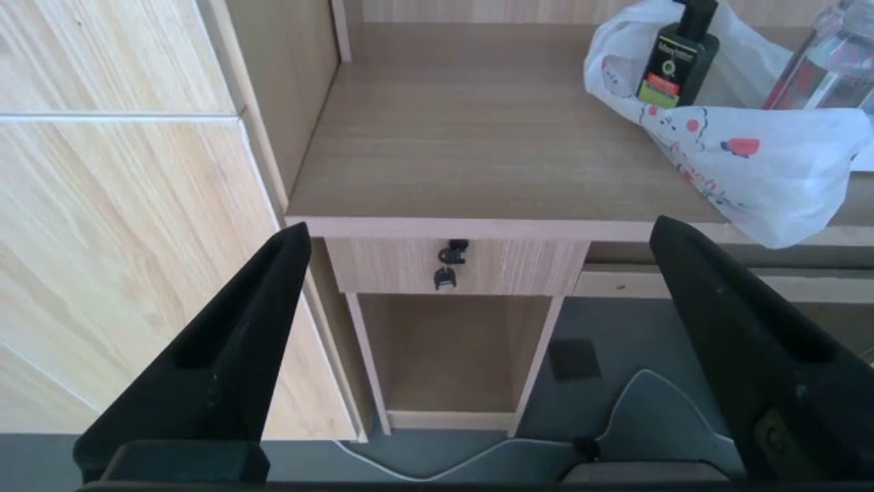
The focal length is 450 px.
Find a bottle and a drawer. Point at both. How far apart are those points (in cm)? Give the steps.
Bottle: at (687, 47), depth ≈ 49.8 cm
Drawer: at (380, 265), depth ≈ 51.9 cm
Difference in the image plane ≈ 42.6 cm
Depth difference = 51.9 − 49.8 = 2.1 cm
Total distance = √(difference in the image plane² + depth difference²) = √(42.6² + 2.1²) = 42.7 cm
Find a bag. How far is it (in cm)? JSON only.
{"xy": [762, 159], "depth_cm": 39.3}
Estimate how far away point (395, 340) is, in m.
1.009
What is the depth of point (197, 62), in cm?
32.7
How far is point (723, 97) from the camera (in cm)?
56.7
